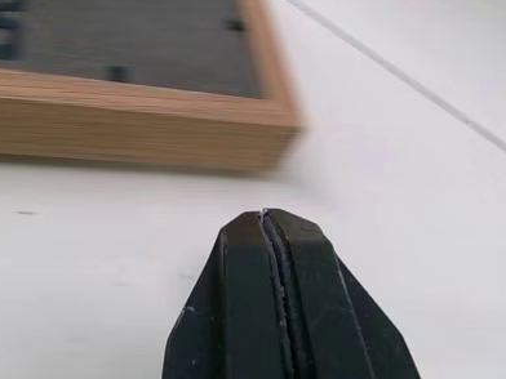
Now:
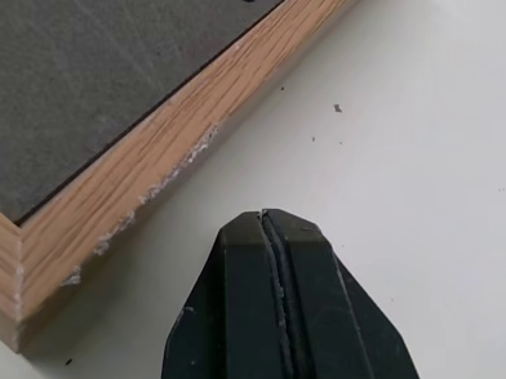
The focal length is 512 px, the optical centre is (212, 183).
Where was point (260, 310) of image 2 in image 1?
on the gripper
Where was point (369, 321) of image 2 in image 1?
on the gripper
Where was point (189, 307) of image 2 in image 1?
on the gripper
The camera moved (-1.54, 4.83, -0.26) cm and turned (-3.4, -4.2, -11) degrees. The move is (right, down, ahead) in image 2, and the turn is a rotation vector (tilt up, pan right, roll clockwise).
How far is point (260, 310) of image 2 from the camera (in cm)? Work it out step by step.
Match in image 1: it moves with the camera, so can't triangulate
Depth by eye: about 6.6 cm
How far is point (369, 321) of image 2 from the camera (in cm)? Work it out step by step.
Match in image 1: it moves with the camera, so can't triangulate
Depth by eye: about 6.7 cm
